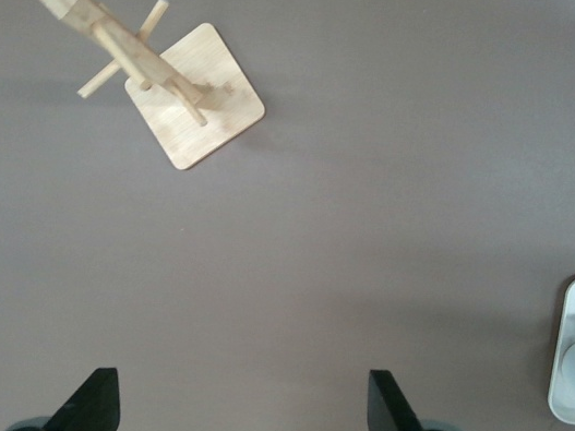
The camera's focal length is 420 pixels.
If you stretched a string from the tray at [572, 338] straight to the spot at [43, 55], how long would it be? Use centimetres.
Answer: ~90.3 centimetres
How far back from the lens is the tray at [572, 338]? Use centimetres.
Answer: ~61.4 centimetres
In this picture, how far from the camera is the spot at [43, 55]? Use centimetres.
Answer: ~65.4 centimetres
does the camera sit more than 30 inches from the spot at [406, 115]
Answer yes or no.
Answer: no
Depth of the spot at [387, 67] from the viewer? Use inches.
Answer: ~24.3 inches
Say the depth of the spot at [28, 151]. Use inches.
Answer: ~26.1 inches
